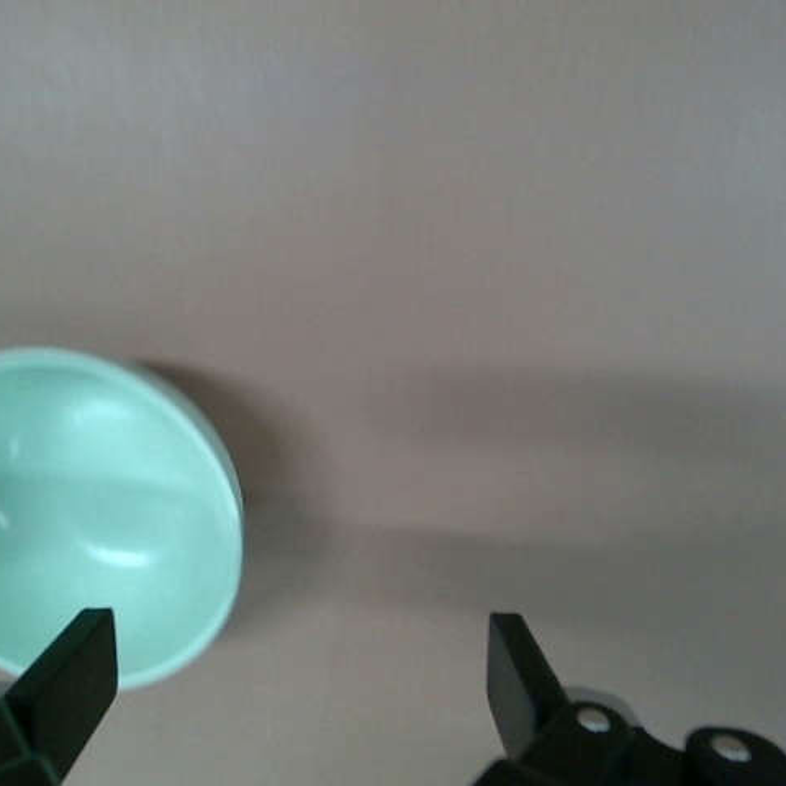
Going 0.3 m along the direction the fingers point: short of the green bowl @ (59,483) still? no
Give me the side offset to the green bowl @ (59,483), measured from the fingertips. Something like 4.5 in to the left.
